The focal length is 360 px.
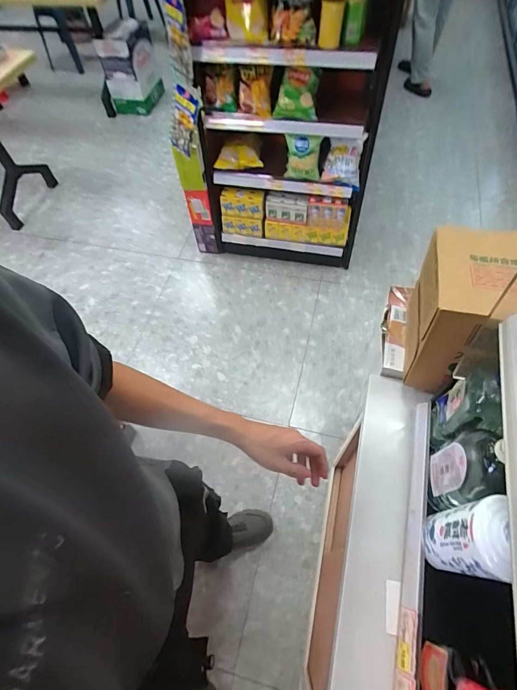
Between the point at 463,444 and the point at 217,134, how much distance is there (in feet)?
4.660

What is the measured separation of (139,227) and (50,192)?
2.108 ft

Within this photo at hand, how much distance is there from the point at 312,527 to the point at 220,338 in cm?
87.9

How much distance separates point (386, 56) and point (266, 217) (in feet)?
2.388

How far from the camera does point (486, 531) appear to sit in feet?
1.258

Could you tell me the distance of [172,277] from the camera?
1.931 meters

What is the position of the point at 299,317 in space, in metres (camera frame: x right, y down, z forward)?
(0.199, -0.135, 1.782)

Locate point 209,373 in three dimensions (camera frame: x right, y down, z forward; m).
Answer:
(-0.217, 0.124, 1.607)

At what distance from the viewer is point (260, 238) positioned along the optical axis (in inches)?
70.52

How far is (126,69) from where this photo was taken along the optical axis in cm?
227.7

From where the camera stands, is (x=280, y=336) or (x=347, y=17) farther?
(x=280, y=336)

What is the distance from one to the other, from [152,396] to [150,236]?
178.2 centimetres

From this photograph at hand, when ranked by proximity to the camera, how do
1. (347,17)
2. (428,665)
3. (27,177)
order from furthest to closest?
(27,177), (347,17), (428,665)

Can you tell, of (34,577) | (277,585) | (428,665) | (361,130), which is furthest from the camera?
(361,130)

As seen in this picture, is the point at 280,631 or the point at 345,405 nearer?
the point at 280,631

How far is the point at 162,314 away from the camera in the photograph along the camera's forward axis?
71.41 inches

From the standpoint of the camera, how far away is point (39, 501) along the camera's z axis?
0.796 feet

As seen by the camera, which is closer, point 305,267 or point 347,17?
point 347,17

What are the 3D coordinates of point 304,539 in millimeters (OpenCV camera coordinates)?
(163, 694, 1295)

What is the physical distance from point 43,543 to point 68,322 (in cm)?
20.3

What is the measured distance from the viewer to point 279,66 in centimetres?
117.8

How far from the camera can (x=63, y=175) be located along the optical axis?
2.286 meters

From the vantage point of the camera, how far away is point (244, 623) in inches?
46.93
